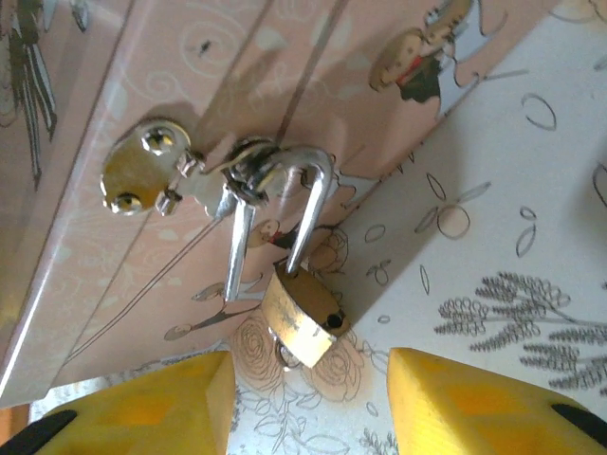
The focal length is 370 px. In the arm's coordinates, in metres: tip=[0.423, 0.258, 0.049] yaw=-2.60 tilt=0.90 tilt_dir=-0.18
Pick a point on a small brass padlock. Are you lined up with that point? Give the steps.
Small brass padlock: pixel (302, 322)
Spot straight below the gripper: (382, 346)
Error right in the image: about -0.016 m
Error up in the image: about 0.008 m
Image right, in the arm's axes = (cos(yaw), sin(yaw)) = (cos(-2.60), sin(-2.60)) = (-0.857, -0.516)
Image up, in the arm's axes = (-sin(yaw), cos(yaw)) = (0.516, -0.857)
Move = error right * image right + error up * image up = -0.016 * (-0.857, -0.516) + 0.008 * (0.516, -0.857) = (0.018, 0.001) m
Goal = tip + move = (0.423, 0.258) + (0.018, 0.001) = (0.441, 0.259) m
Length of the move = sqrt(0.018^2 + 0.001^2) = 0.018 m
Lined up (within 0.02 m)? 0.018 < 0.02, so yes
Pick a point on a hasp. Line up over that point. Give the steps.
Hasp: pixel (142, 170)
Spot straight below the gripper: (382, 346)
Error right in the image: about 0.000 m
Error up in the image: about 0.043 m
Image right, in the arm's axes = (cos(yaw), sin(yaw)) = (cos(-2.60), sin(-2.60)) = (-0.857, -0.516)
Image up, in the arm's axes = (-sin(yaw), cos(yaw)) = (0.516, -0.857)
Move = error right * image right + error up * image up = 0.000 * (-0.857, -0.516) + 0.043 * (0.516, -0.857) = (0.022, -0.037) m
Goal = tip + move = (0.423, 0.258) + (0.022, -0.037) = (0.445, 0.221) m
Length of the move = sqrt(0.022^2 + (-0.037)^2) = 0.043 m
Lined up before the move (within 0.02 m)? 0.043 >= 0.02, so no
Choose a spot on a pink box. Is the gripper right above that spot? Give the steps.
Pink box: pixel (190, 86)
Spot straight below the gripper: (382, 346)
Error right in the image: about 0.014 m, ignoring height (the point only appears left of the landing spot because of the viewpoint)
Error up in the image: about 0.055 m
Image right, in the arm's axes = (cos(yaw), sin(yaw)) = (cos(-2.60), sin(-2.60)) = (-0.857, -0.516)
Image up, in the arm's axes = (-sin(yaw), cos(yaw)) = (0.516, -0.857)
Move = error right * image right + error up * image up = 0.014 * (-0.857, -0.516) + 0.055 * (0.516, -0.857) = (0.016, -0.054) m
Goal = tip + move = (0.423, 0.258) + (0.016, -0.054) = (0.439, 0.204) m
Length of the move = sqrt(0.016^2 + (-0.054)^2) = 0.056 m
Lined up (within 0.02 m)? 0.056 >= 0.02, so no
